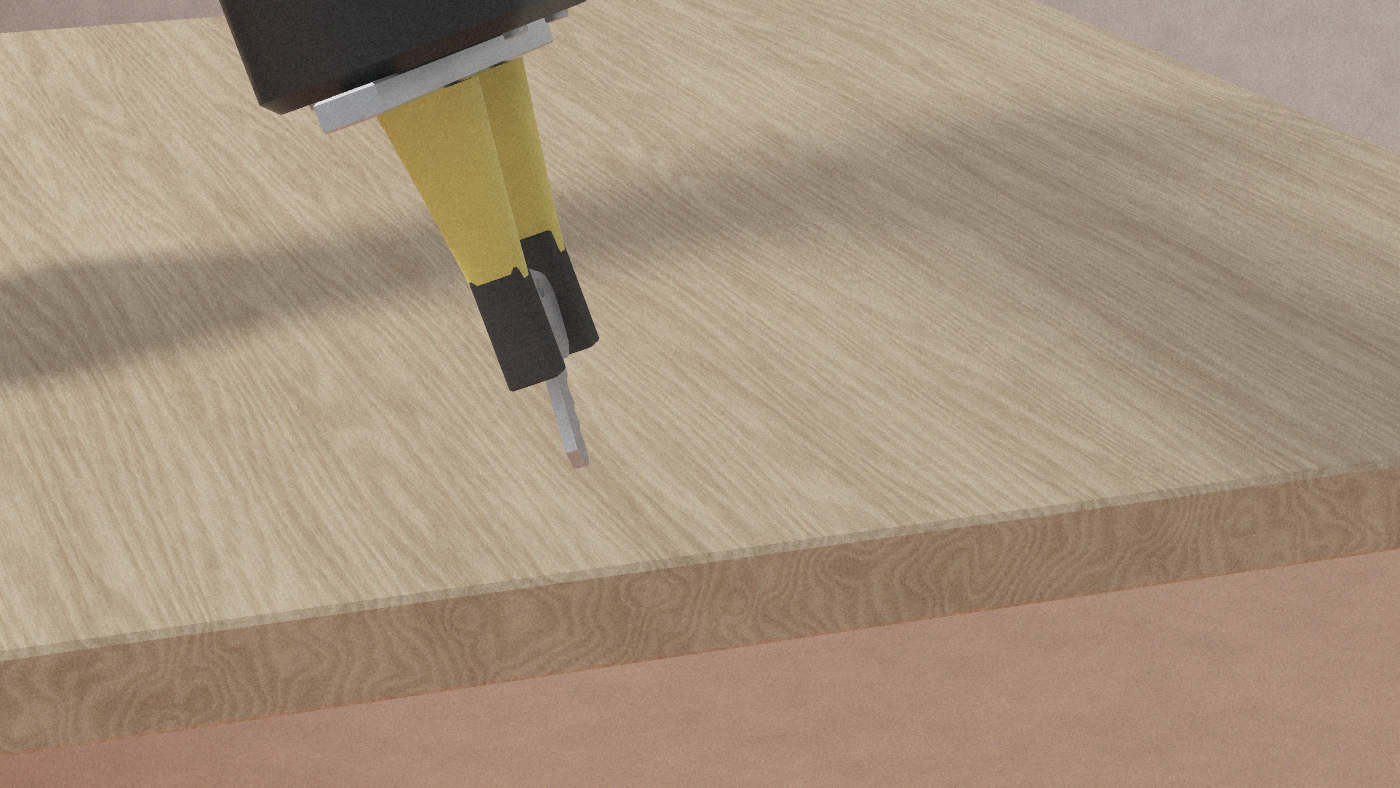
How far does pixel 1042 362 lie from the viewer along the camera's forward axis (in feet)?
3.30

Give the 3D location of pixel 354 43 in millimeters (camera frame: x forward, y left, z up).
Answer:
(576, 63, 64)

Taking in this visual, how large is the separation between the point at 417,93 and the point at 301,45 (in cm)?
2.3

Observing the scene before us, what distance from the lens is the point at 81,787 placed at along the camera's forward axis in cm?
259.3

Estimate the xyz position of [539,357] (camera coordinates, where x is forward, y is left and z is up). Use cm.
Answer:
(61.7, 3.1, 0.7)

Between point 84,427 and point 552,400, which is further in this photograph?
point 84,427

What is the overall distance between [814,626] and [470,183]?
0.944ft

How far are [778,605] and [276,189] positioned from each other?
430 mm

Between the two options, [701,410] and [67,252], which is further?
[67,252]

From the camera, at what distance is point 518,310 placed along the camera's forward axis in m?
0.61

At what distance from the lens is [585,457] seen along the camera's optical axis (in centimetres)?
63.1

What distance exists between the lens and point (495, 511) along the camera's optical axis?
882 mm

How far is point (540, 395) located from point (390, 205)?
24.1 cm

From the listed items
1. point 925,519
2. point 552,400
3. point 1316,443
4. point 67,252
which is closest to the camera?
point 552,400

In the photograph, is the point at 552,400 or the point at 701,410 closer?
the point at 552,400

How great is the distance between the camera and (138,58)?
145.2 centimetres

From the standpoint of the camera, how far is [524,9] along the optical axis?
1.945 ft

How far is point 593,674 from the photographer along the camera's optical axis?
9.204 feet

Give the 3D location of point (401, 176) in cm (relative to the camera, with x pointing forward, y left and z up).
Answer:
(124.1, 11.8, 8.6)

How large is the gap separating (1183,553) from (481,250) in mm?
347

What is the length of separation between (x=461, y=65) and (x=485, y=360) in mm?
400

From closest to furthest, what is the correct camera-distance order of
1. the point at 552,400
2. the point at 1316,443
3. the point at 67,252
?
the point at 552,400 < the point at 1316,443 < the point at 67,252

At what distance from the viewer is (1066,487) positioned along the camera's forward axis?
897mm
